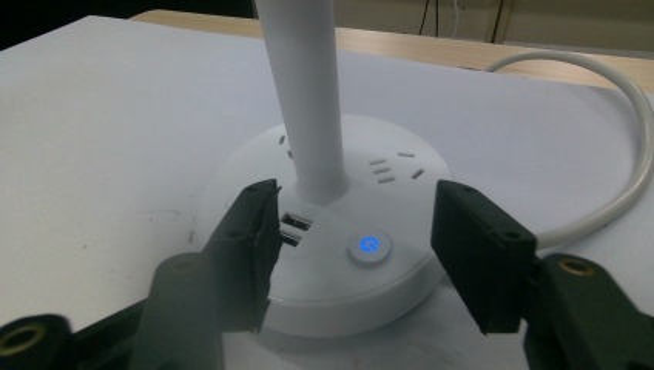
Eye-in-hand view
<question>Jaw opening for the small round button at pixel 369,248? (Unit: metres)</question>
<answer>about 0.015 m</answer>
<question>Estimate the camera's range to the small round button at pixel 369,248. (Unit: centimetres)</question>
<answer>about 12.0 cm</answer>
